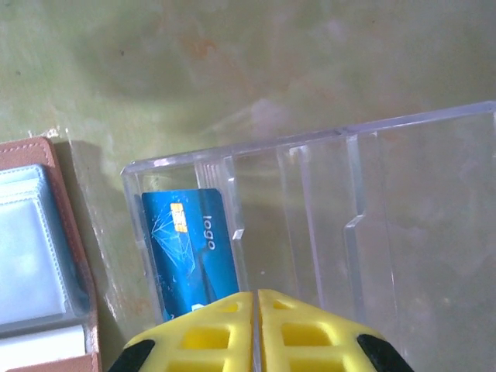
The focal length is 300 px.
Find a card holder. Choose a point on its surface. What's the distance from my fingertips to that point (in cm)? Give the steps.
Where the fingertips would meet: at (255, 304), depth ≈ 9.3 cm
Card holder: at (42, 294), depth ≈ 12.9 cm
Forward = object depth - fingertip depth = 12.9 - 9.3 = 3.6 cm
Right of the fingertips ≈ -9.2 cm
Down from the fingertips ≈ 1.1 cm
Distance = √(forward² + right² + down²) = √(3.6² + (-9.2)² + 1.1²) = 9.9 cm
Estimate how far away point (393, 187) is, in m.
0.13
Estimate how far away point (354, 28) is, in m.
0.13
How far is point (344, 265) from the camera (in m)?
0.14
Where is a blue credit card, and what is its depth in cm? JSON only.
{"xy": [191, 255], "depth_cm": 10.8}
